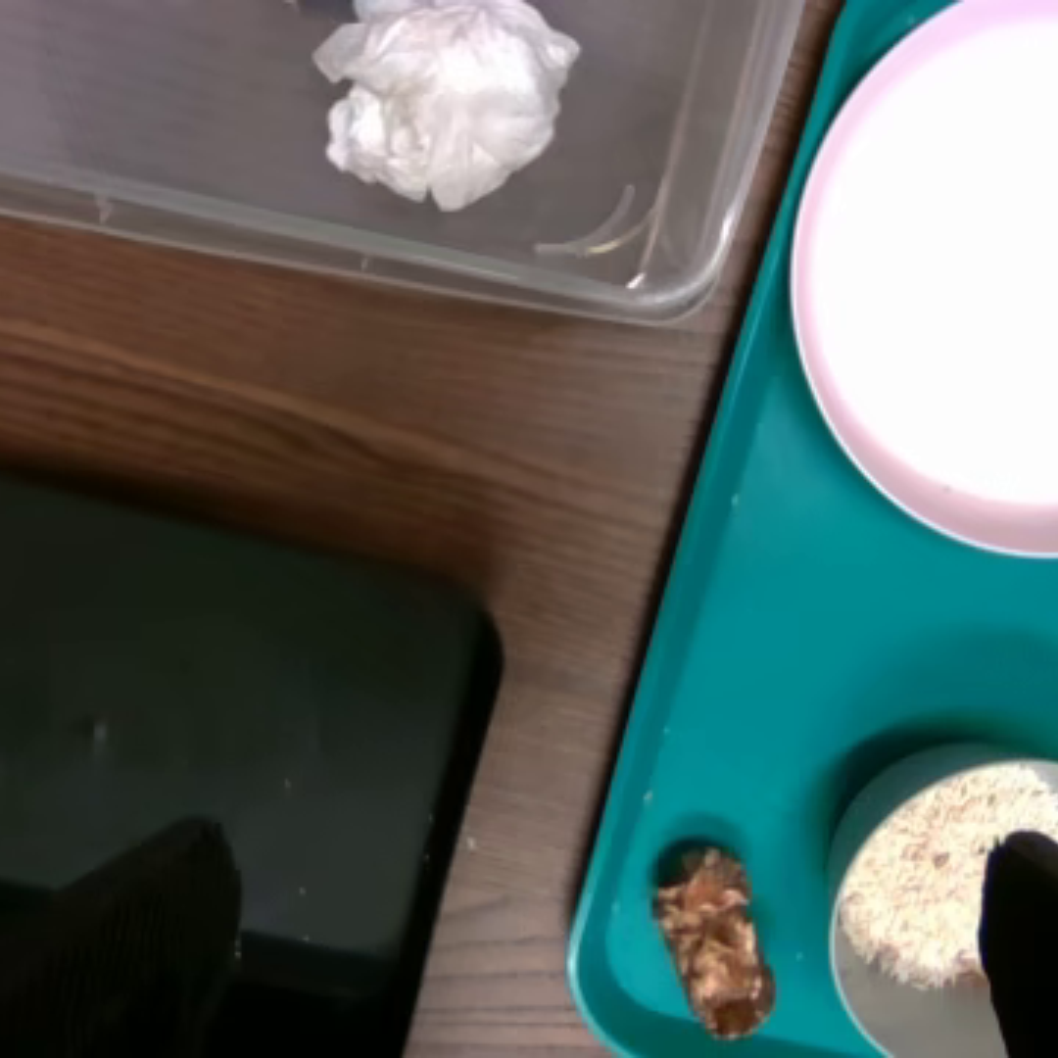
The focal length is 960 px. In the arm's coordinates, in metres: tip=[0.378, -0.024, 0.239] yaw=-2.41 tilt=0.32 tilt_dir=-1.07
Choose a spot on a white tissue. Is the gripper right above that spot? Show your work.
White tissue: pixel (456, 63)
Spot straight below the gripper: (557, 530)
Error right in the image: about -0.030 m
Error up in the image: about 0.141 m
Image right, in the arm's axes = (cos(yaw), sin(yaw)) = (cos(-2.41), sin(-2.41)) = (-0.744, -0.668)
Image up, in the arm's axes = (-sin(yaw), cos(yaw)) = (0.668, -0.744)
Move = error right * image right + error up * image up = -0.030 * (-0.744, -0.668) + 0.141 * (0.668, -0.744) = (0.117, -0.085) m
Target = tip + move = (0.378, -0.024) + (0.117, -0.085) = (0.495, -0.109) m
Length of the move = sqrt(0.117^2 + (-0.085)^2) = 0.145 m
Lined up (within 0.02 m)? 0.145 >= 0.02, so no
